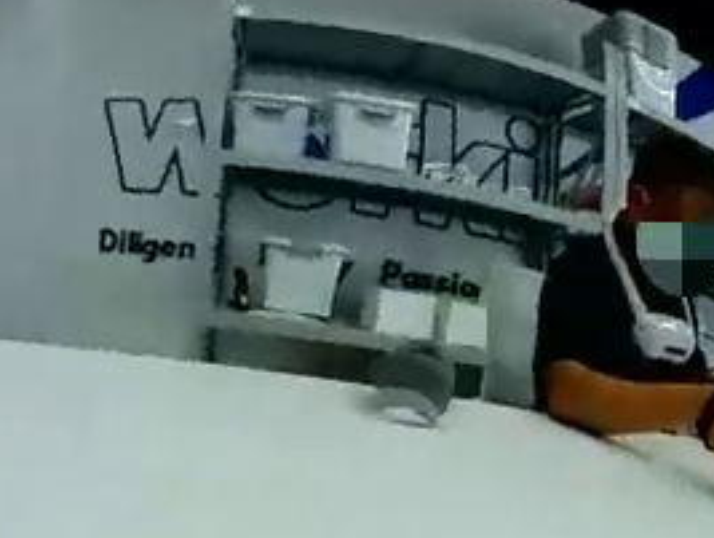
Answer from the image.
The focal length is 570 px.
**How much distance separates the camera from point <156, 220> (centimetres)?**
~267 cm

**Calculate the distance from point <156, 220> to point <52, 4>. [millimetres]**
~1328 mm

